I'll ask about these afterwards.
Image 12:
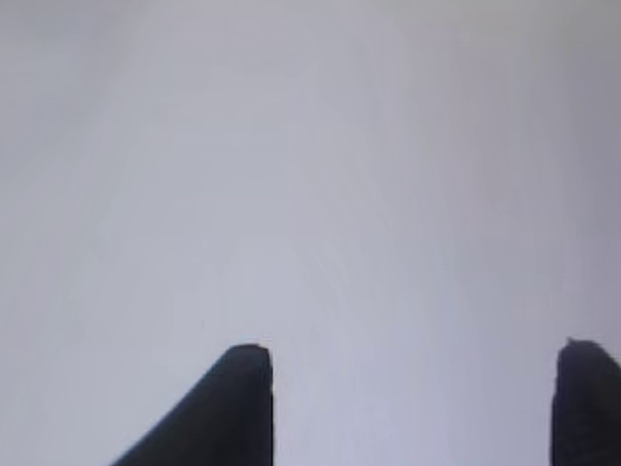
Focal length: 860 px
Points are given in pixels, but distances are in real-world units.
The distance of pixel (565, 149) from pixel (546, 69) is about 0.03 metres.
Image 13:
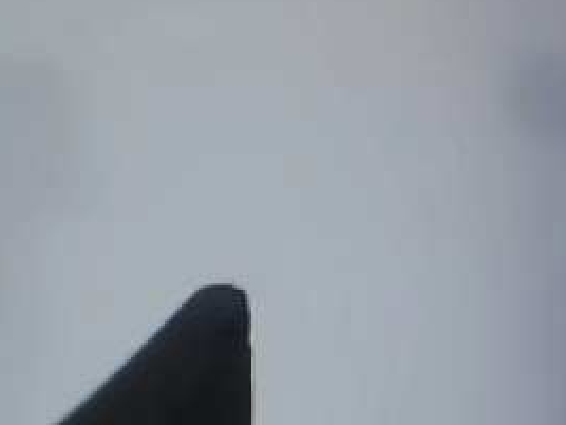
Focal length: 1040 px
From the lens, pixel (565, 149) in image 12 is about 0.31 metres away.
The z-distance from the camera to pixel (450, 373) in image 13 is 0.36 metres.
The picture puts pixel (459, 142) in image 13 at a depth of 0.36 metres.
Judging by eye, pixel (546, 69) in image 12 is 0.31 metres from the camera.
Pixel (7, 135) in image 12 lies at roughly 0.33 metres from the camera.
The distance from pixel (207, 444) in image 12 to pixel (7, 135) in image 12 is 0.27 metres.
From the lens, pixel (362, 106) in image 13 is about 0.37 metres away.
